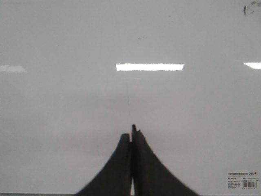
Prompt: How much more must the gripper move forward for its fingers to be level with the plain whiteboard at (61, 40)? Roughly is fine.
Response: 22 centimeters

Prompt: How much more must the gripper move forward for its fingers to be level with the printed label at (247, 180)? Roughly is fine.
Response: 15 centimeters

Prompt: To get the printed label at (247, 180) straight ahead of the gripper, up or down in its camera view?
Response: down

